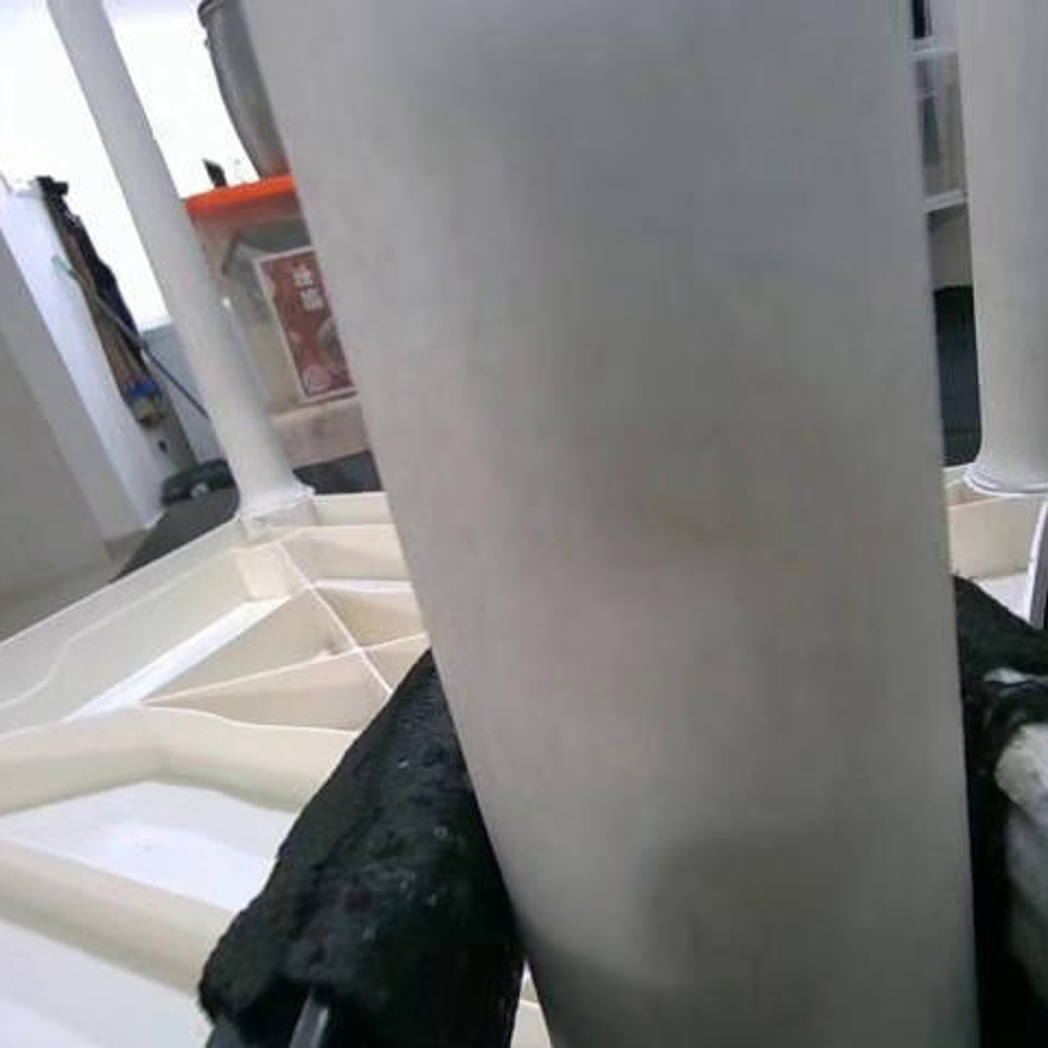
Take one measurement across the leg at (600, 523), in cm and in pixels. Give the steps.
True size: about 3.5 cm
Edges: (400, 538), (942, 500)
Size in pixels = sqrt((942 - 400)^2 + (538 - 500)^2) = 543 px
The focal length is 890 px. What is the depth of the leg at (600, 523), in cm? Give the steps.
Distance from the camera = focal length * true size / size in pixels = 890 * 3.5 / 543 = 5.7 cm
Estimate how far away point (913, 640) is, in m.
0.056
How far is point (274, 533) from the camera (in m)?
0.494
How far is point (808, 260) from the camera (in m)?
0.055
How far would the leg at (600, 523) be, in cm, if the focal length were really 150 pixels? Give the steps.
Distance from the camera = focal length * true size / size in pixels = 150 * 3.5 / 543 = 1.0 cm
